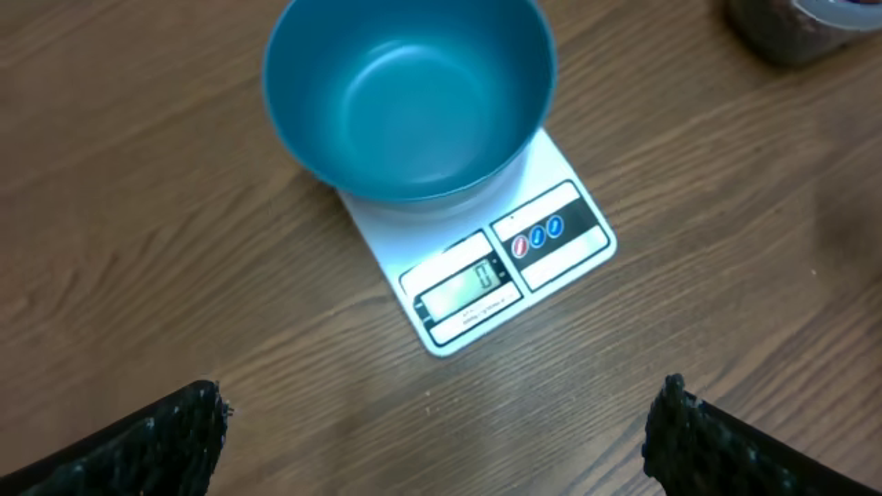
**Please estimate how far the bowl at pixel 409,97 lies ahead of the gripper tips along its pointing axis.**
264 mm

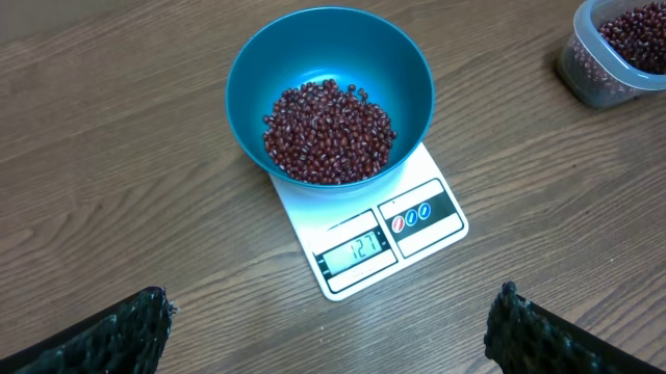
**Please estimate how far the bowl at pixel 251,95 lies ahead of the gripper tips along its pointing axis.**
239 mm

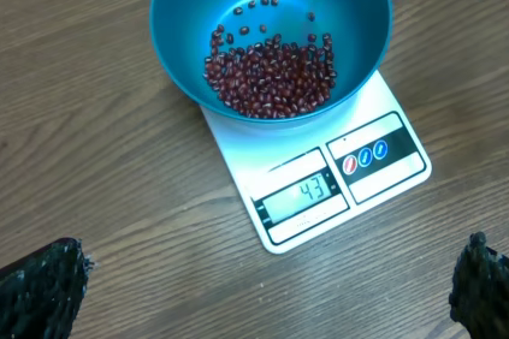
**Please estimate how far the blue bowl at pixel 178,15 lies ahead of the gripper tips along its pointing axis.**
237 mm

